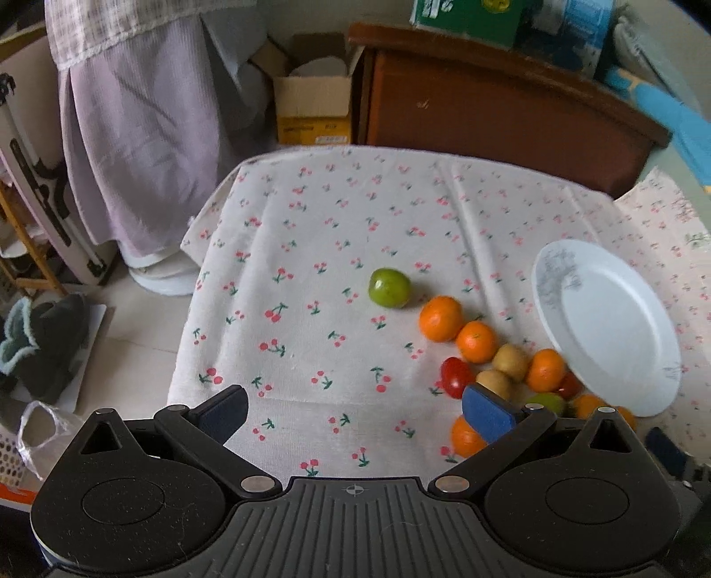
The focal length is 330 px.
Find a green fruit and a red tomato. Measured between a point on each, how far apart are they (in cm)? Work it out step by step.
Green fruit: pixel (389, 288), depth: about 22.9 cm
Red tomato: pixel (456, 377), depth: about 19.9 cm
Difference in the image plane: about 7.0 cm
Depth difference = 22.9 - 19.9 = 3.0 cm
Straight-line distance = sqrt(difference in the image plane^2 + depth difference^2) = sqrt(7.0^2 + 3.0^2) = 7.6 cm
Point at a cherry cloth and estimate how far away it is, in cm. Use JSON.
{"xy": [310, 248], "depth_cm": 27.6}
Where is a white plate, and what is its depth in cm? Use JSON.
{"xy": [609, 328], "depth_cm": 24.3}
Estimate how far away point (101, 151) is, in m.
0.348
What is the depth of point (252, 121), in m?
0.457
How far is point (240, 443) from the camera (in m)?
0.176
